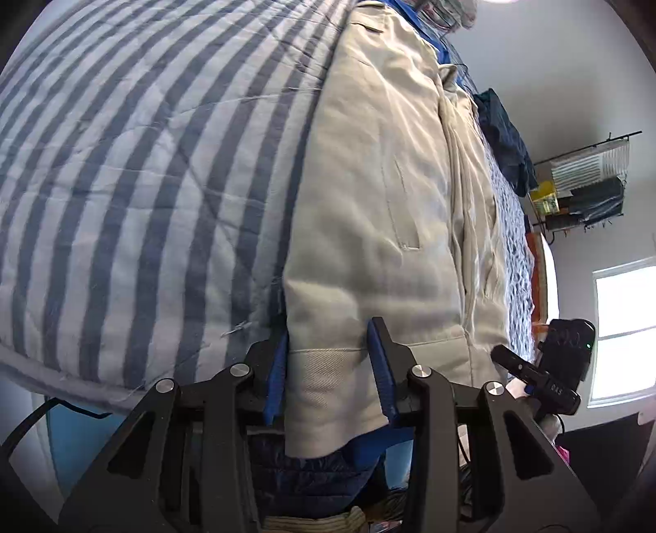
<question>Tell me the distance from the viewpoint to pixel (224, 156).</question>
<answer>0.099 m.</answer>
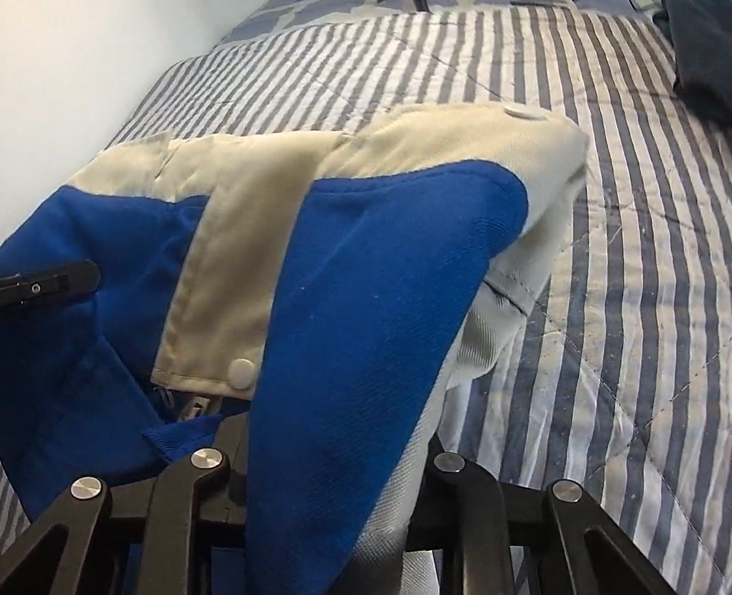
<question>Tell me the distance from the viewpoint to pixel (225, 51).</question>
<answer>0.525 m.</answer>
